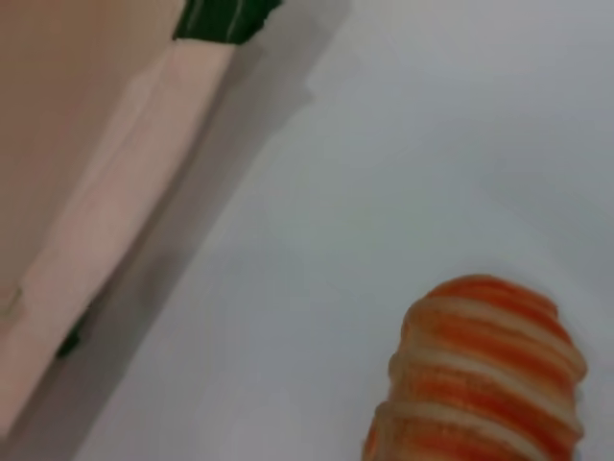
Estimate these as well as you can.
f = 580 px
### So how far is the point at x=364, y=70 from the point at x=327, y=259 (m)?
0.089m.

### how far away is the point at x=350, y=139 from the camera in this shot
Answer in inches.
10.5in.

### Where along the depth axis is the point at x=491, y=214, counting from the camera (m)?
0.241m.

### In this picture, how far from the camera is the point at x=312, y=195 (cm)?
27.0cm.

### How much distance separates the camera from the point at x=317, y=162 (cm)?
27.1cm.

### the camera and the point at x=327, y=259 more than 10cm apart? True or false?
True.

